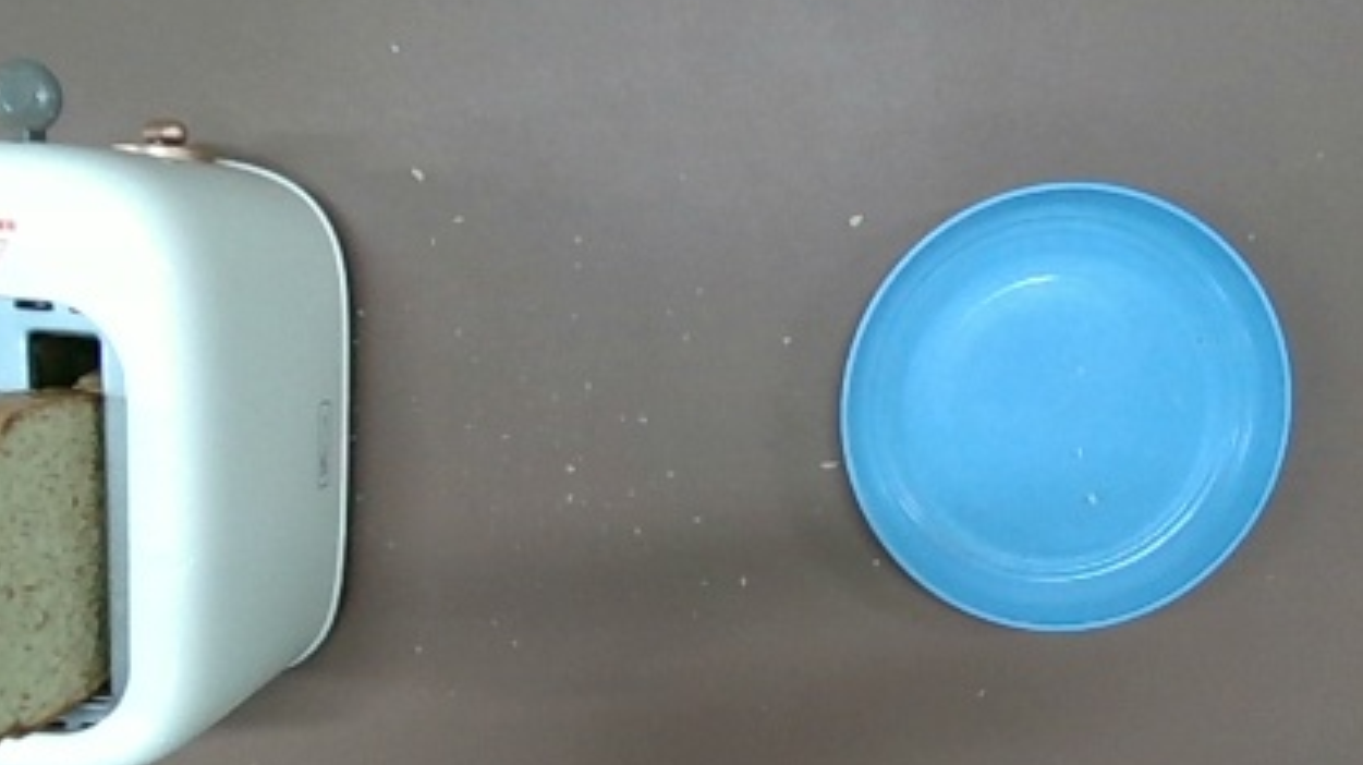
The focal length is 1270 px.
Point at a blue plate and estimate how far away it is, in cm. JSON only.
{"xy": [1067, 371], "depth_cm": 57.1}
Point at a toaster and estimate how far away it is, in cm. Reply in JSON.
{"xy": [158, 266], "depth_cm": 42.1}
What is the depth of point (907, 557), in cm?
57.4
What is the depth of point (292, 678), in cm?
60.6
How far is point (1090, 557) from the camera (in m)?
0.584
